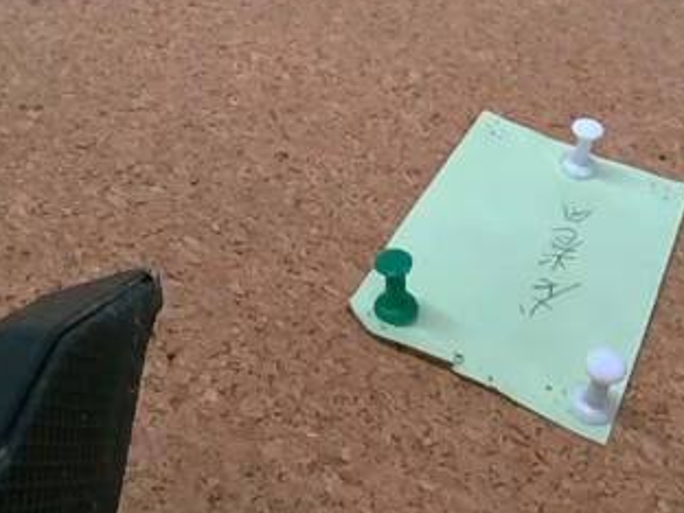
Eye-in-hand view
Planning a pinch grasp: is the green note at (529, 270) narrower than the 9cm finger gap? Yes or no?
=> yes
How far does the camera sit from the green note at (529, 270), in centimeters? Answer in a sentence.
=> The depth is 16.9cm.
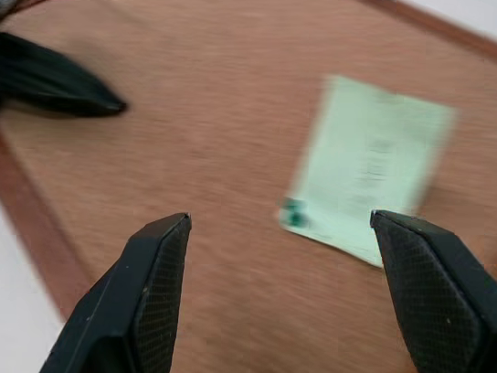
Planning a pinch grasp: is the note at (375, 168) narrower than the 3cm finger gap? Yes or no?
=> no
How far does the camera sit from the note at (375, 168), in centimeters? Answer in a sentence.
=> The depth is 16.5cm.
